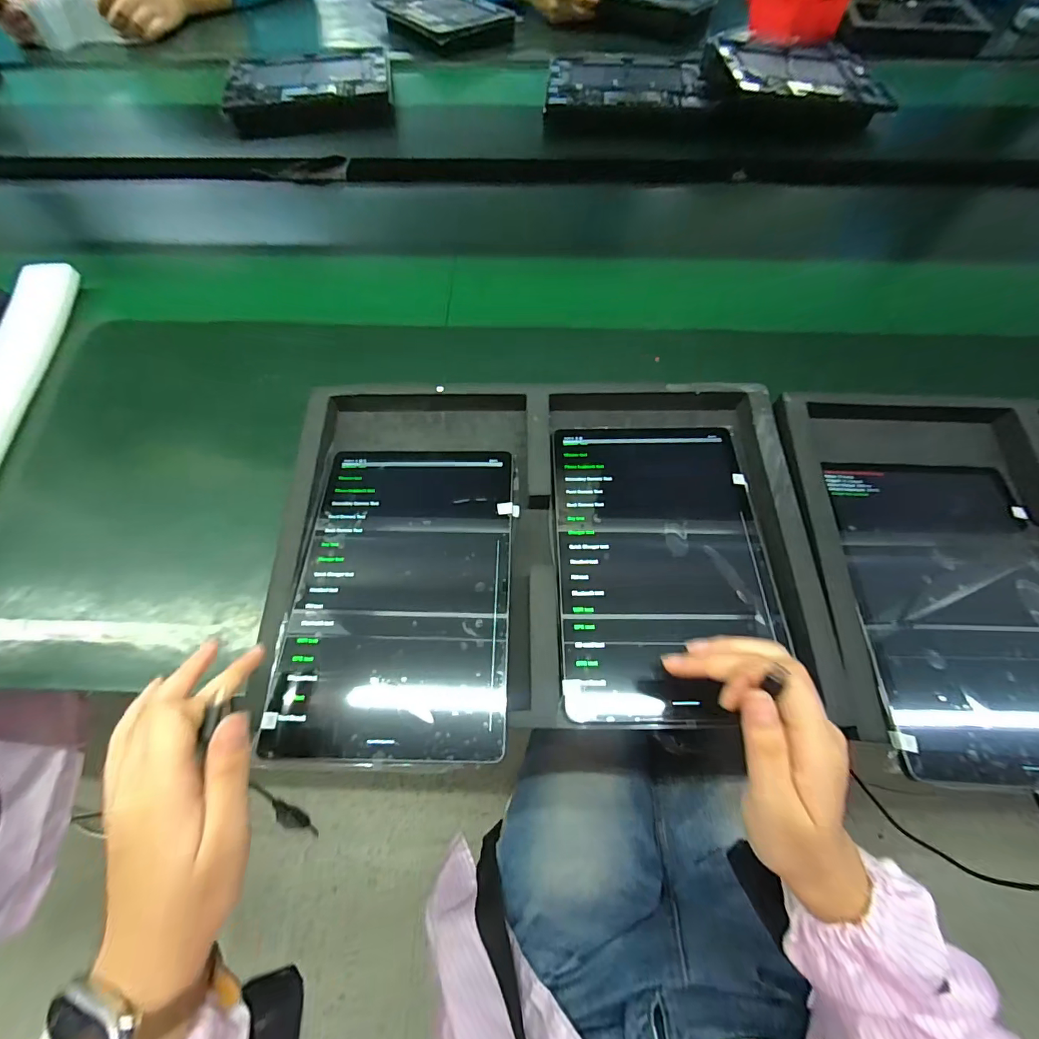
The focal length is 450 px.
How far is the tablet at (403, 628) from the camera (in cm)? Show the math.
Edge pixels: (389, 452), (389, 765)
Real size ≈ 24.6 cm
Size in the image = 765 − 452 = 313 px
Distance from the camera = focal length × real size / size in the image = 450 × 24.6 / 313 = 35.4 cm
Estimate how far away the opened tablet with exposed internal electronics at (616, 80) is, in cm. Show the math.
Edge pixels: (546, 85), (706, 82)
Real size ≈ 24.9 cm
Size in the image = √((706 − 546)² + (85 − 82)²) = 160 px
Distance from the camera = focal length × real size / size in the image = 450 × 24.9 / 160 = 70.0 cm
